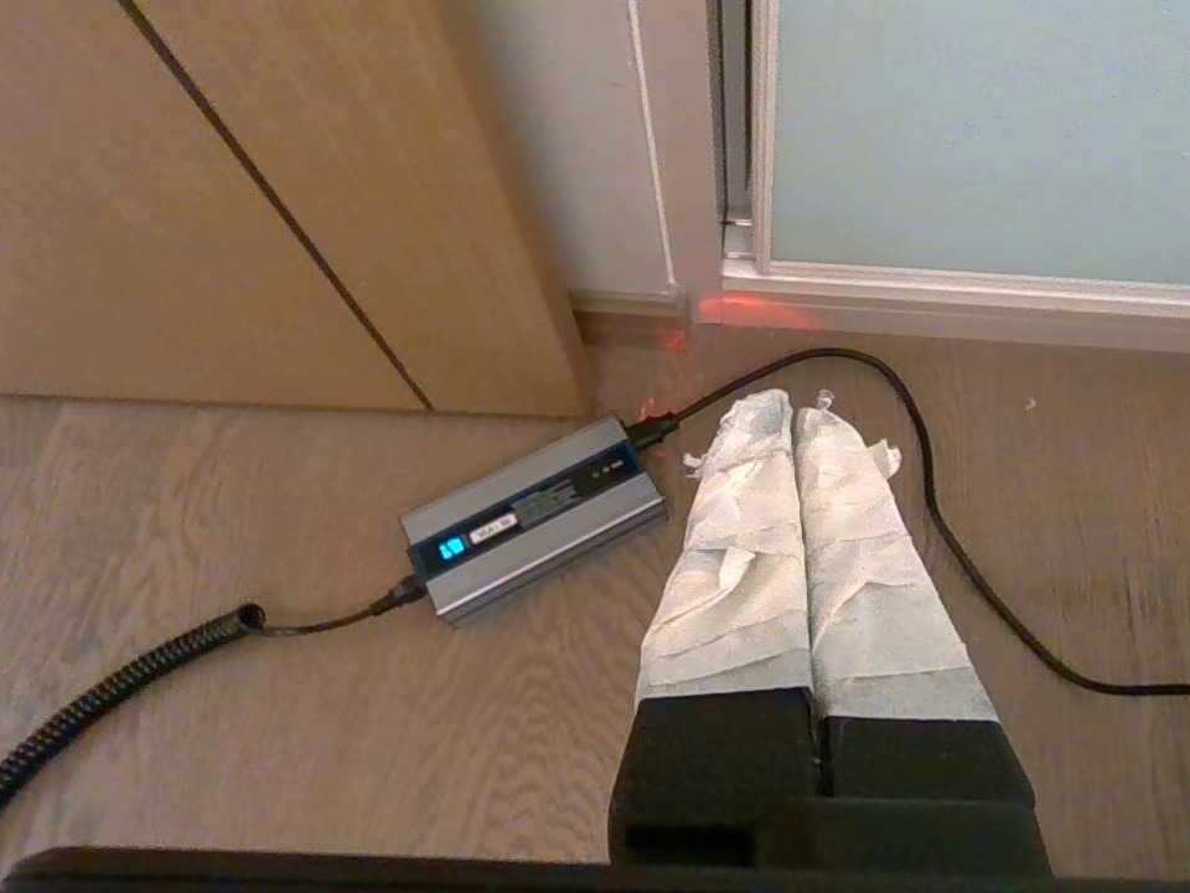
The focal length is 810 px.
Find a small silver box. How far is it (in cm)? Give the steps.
Pixel: (492, 537)
Edges: (419, 575), (641, 464)
Apparent size = sqrt((641 - 419)^2 + (575 - 464)^2) = 248 px
Actual size ≈ 22.5 cm
Distance from the camera = focal length * actual size / apparent size = 810 * 22.5 / 248 = 73.5 cm
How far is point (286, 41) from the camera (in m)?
0.434
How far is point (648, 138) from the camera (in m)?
0.650
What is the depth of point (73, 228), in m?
0.593
